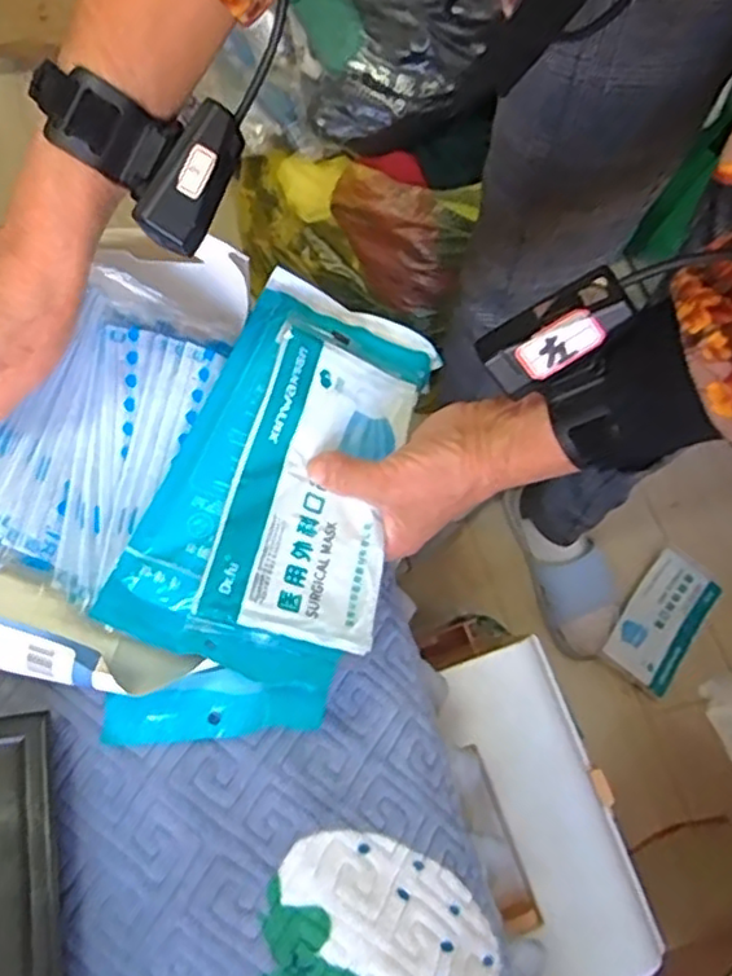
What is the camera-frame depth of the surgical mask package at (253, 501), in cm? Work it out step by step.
Edge pixels: (390, 321), (207, 657)
True size parallel to the image plane: about 22.4 cm
Size in pixels = sqrt((390 - 207)^2 + (657 - 321)^2) = 383 px
Focal length: about 770 px
Depth = focal length * true size / size in pixels = 770 * 22.4 / 383 = 45.0 cm
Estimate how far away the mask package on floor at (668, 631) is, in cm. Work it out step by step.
Edge pixels: (694, 562), (629, 678)
True size parallel to the image plane: about 17.6 cm
Size in pixels = sqrt((694 - 629)^2 + (678 - 562)^2) = 133 px
Depth = focal length * true size / size in pixels = 770 * 17.6 / 133 = 101.9 cm
